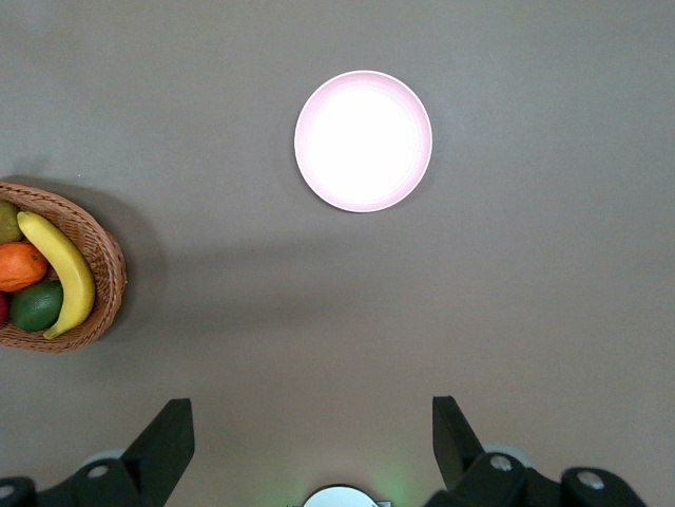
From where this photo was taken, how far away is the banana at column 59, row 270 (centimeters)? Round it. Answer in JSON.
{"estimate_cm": 60}
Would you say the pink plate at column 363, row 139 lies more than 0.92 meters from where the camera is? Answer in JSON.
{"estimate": false}
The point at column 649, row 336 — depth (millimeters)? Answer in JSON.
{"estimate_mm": 649}
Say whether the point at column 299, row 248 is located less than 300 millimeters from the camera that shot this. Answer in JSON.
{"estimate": false}
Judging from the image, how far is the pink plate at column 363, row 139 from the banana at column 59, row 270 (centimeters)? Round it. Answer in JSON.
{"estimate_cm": 49}
